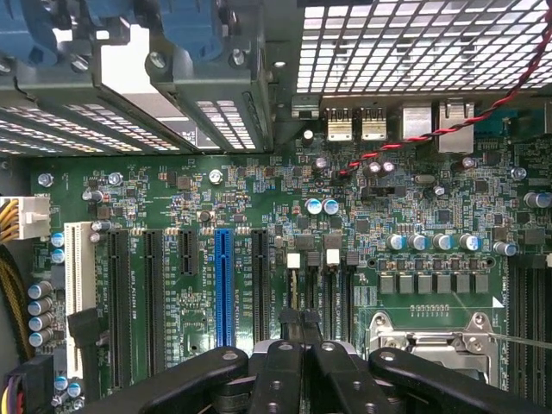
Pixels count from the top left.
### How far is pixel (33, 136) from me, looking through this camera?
14.3 centimetres.

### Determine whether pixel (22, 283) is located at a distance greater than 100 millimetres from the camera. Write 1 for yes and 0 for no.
1

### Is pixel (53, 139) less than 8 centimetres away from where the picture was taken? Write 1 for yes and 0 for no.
0

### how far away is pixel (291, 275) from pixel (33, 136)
13.8 centimetres.

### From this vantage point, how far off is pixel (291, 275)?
18.6 centimetres.

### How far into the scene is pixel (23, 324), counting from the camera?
19.1 centimetres.

